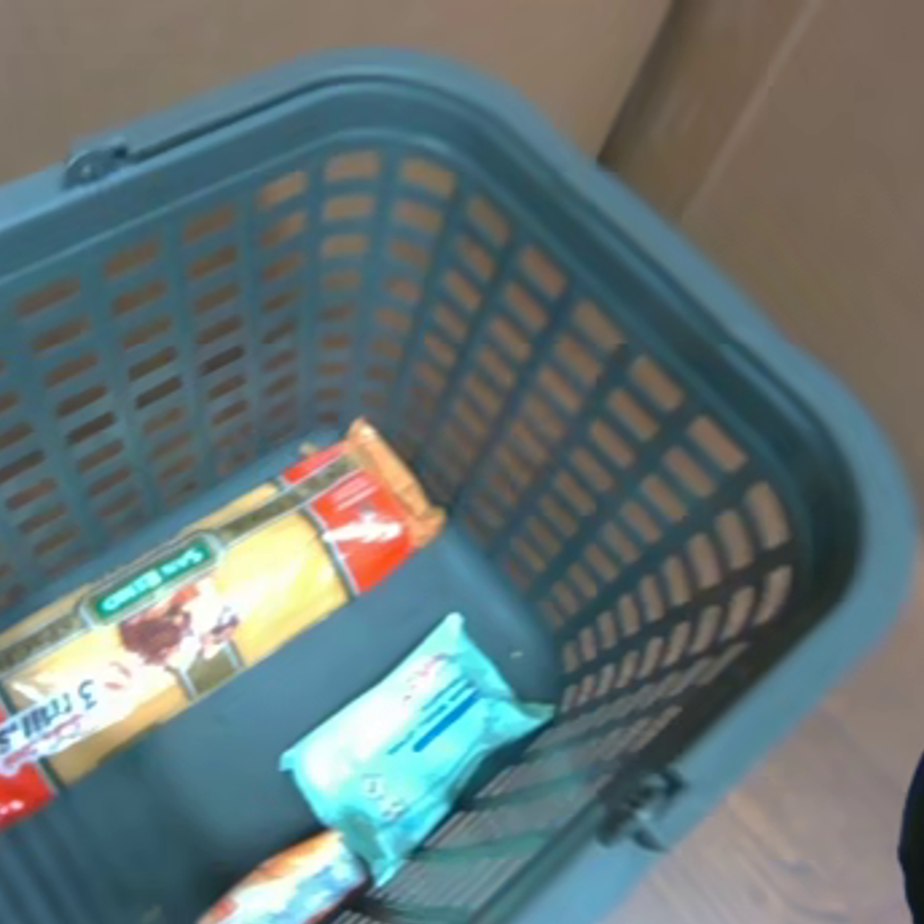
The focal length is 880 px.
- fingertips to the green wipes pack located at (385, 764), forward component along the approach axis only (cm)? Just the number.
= 27.1
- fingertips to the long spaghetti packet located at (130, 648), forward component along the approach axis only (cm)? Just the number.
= 29.3
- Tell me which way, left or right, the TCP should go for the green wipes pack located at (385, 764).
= left
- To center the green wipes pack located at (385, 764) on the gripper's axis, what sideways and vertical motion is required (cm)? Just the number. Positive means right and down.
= -2.1, 25.6
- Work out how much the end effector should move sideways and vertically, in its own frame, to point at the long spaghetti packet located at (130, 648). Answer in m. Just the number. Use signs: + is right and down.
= -0.152, 0.200
